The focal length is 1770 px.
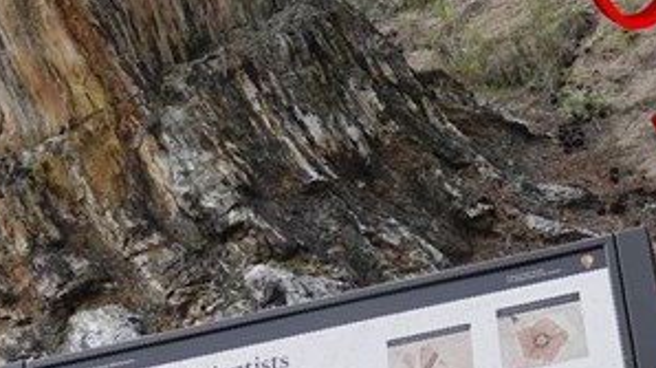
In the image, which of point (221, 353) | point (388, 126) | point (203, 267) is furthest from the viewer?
point (388, 126)

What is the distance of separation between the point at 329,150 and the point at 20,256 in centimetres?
121

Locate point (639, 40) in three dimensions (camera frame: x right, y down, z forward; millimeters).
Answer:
(1506, -694, 8652)

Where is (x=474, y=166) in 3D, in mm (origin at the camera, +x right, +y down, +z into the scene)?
(551, -67, 6712)

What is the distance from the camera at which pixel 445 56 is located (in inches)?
363

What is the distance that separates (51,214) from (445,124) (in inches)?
74.0

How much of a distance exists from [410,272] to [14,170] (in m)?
1.34

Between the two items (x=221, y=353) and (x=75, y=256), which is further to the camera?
(x=75, y=256)

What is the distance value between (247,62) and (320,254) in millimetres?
896

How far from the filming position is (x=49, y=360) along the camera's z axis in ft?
6.06

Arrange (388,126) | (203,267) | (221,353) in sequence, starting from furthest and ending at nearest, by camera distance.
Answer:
(388,126) → (203,267) → (221,353)

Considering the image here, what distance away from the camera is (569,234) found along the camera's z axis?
6337 millimetres

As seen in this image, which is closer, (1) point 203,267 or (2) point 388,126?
(1) point 203,267

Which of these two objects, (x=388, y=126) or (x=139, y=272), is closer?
(x=139, y=272)

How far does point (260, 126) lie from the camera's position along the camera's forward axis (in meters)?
6.10

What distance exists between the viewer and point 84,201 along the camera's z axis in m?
5.75

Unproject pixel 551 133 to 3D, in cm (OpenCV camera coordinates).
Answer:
(96, -22, 769)

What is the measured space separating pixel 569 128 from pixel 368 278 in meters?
2.24

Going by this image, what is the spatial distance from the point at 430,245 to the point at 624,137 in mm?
1842

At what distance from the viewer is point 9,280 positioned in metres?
5.58

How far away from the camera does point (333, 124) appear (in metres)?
6.36

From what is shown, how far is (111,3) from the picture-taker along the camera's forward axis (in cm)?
604

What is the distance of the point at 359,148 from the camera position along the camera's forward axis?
636 cm
